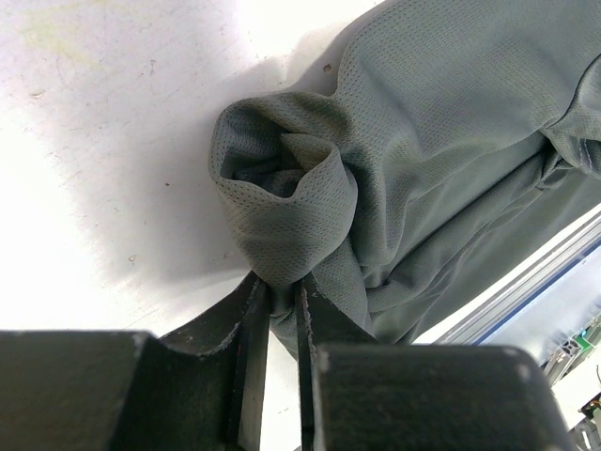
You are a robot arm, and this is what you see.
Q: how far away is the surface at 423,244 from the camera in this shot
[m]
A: 0.207m
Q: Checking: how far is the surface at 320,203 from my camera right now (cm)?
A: 11.9cm
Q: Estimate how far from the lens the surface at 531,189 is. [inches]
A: 8.4in
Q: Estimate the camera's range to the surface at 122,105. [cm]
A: 9.3cm
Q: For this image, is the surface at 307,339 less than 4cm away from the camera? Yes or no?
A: no
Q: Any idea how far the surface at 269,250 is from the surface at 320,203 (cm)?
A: 2.4cm
